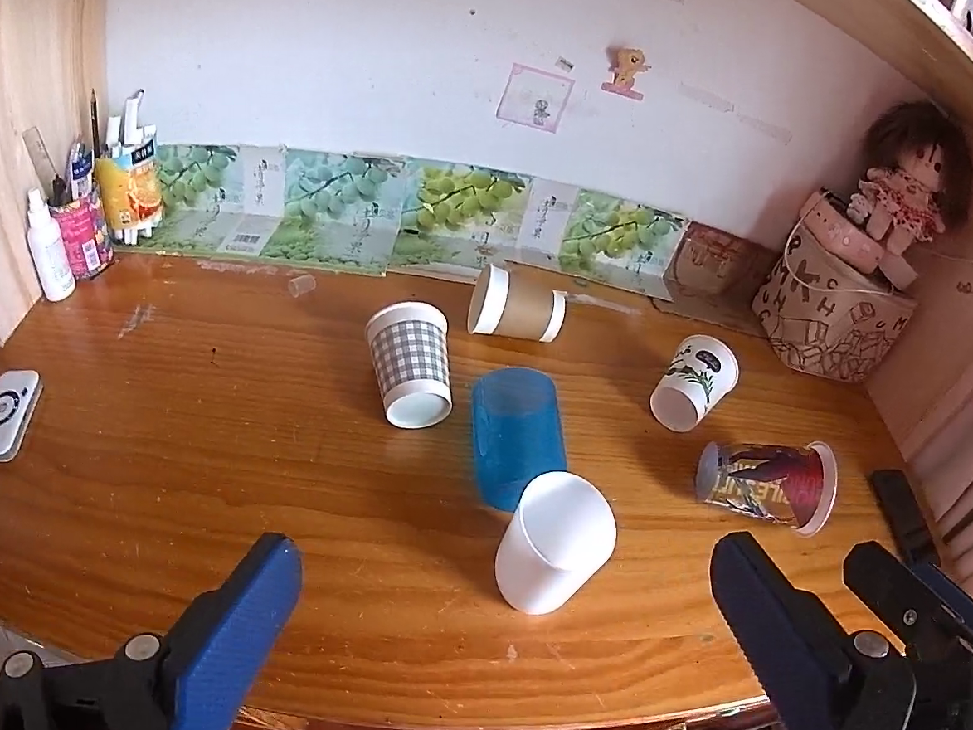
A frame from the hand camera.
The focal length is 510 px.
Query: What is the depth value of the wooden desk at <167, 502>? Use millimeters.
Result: about 313 millimeters
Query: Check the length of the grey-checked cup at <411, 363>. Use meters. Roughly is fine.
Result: about 0.10 meters
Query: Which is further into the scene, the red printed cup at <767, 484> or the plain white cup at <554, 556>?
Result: the red printed cup
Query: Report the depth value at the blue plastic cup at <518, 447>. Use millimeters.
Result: about 361 millimeters
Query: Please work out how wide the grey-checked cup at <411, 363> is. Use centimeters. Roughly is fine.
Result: about 6 centimeters
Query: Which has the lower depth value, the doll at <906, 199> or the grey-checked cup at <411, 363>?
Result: the grey-checked cup
